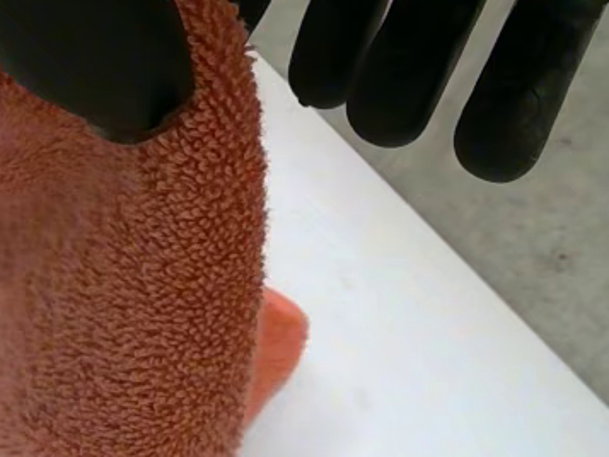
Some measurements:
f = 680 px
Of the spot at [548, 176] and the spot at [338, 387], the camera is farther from the spot at [548, 176].
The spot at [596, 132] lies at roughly 66.6cm from the camera.
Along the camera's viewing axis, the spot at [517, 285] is 72.5cm out.
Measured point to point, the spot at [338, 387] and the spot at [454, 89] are 42.3cm apart.
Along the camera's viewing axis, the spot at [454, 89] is 73.3cm out.
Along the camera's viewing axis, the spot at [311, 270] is 51.0cm out.
